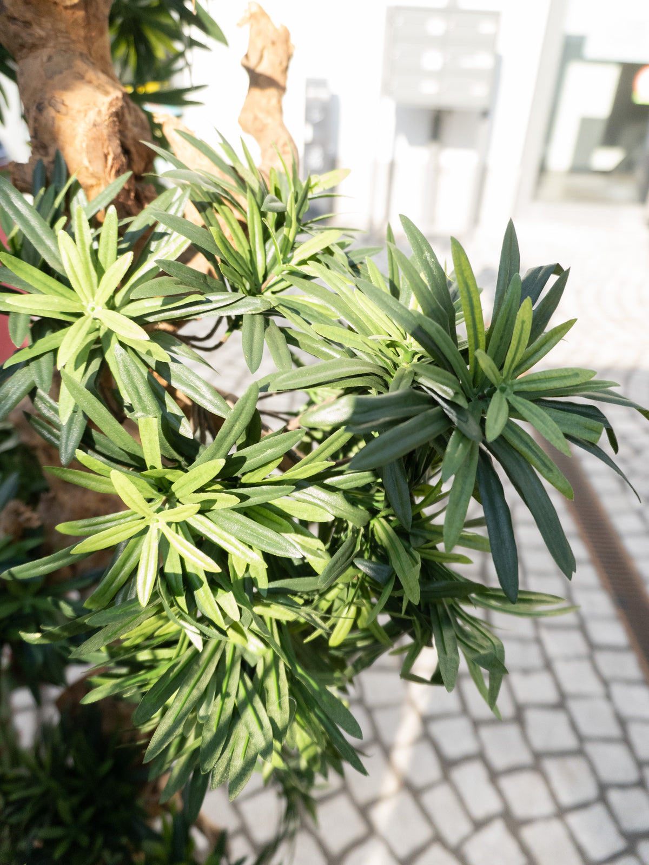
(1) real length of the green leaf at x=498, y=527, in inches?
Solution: 3.8 inches
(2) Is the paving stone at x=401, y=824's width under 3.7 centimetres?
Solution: Nope
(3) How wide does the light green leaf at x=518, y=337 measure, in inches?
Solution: 0.4 inches
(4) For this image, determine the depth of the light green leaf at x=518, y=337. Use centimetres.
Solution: 50.8 centimetres
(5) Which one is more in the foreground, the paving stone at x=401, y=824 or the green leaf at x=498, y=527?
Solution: The green leaf
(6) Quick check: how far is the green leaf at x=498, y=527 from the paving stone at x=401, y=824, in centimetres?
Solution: 88.9 centimetres
